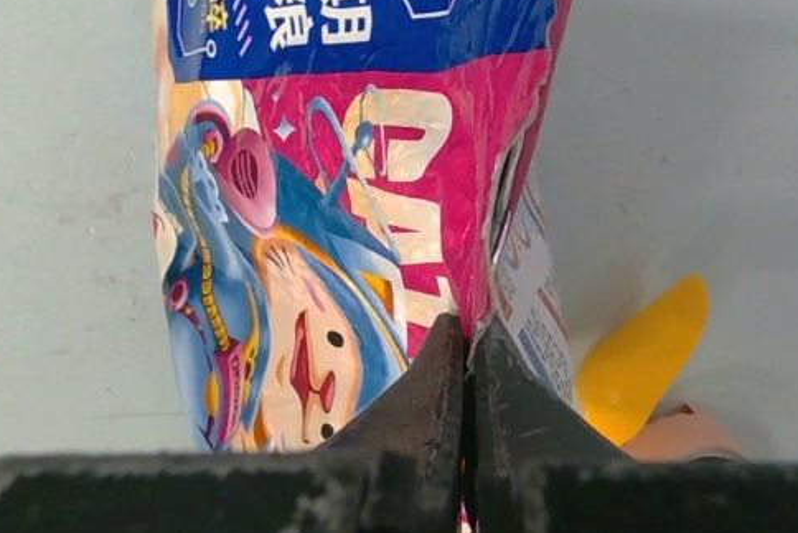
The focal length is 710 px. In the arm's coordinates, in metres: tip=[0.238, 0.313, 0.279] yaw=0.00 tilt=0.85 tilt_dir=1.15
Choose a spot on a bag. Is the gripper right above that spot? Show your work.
Bag: at (343, 91)
Going straight down, the gripper lands at: (268, 215)
Gap right in the image ≈ -0.017 m (measured in the arm's xy plane; from this camera angle, the point appears right of the landing spot)
Gap up in the image ≈ 0.050 m
Image right, in the arm's axes = (cos(yaw), sin(yaw)) = (cos(0.00), sin(0.00)) = (1.000, 0.000)
Image up, in the arm's axes = (-sin(yaw), cos(yaw)) = (0.000, 1.000)
Move = gap right × image right + gap up × image up = -0.017 × (1.000, 0.000) + 0.050 × (0.000, 1.000) = (-0.017, 0.050) m
Goal = tip + move = (0.238, 0.313) + (-0.017, 0.050) = (0.221, 0.363) m
Distance to move = √((-0.017)² + 0.050²) = 0.053 m
Lined up (within 0.02 m)? 0.053 ≥ 0.02, so no
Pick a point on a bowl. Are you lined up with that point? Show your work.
Bowl: at (690, 434)
Going straight down, the gripper lands at: (268, 215)
Gap right in the image ≈ 0.276 m
Gap up in the image ≈ -0.168 m
Image right, in the arm's axes = (cos(yaw), sin(yaw)) = (cos(0.00), sin(0.00)) = (1.000, 0.000)
Image up, in the arm's axes = (-sin(yaw), cos(yaw)) = (0.000, 1.000)
Move = gap right × image right + gap up × image up = 0.276 × (1.000, 0.000) + (-0.168) × (0.000, 1.000) = (0.276, -0.168) m
Goal = tip + move = (0.238, 0.313) + (0.276, -0.168) = (0.514, 0.145) m
Distance to move = √(0.276² + (-0.168)²) = 0.323 m
Lined up (within 0.02 m)? 0.323 ≥ 0.02, so no
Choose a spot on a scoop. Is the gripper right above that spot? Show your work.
Scoop: at (640, 355)
Going straight down, the gripper lands at: (268, 215)
Gap right in the image ≈ 0.223 m
Gap up in the image ≈ -0.099 m
Image right, in the arm's axes = (cos(yaw), sin(yaw)) = (cos(0.00), sin(0.00)) = (1.000, 0.000)
Image up, in the arm's axes = (-sin(yaw), cos(yaw)) = (0.000, 1.000)
Move = gap right × image right + gap up × image up = 0.223 × (1.000, 0.000) + (-0.099) × (0.000, 1.000) = (0.223, -0.099) m
Goal = tip + move = (0.238, 0.313) + (0.223, -0.099) = (0.461, 0.214) m
Distance to move = √(0.223² + (-0.099)²) = 0.244 m
Lined up (within 0.02 m)? 0.244 ≥ 0.02, so no
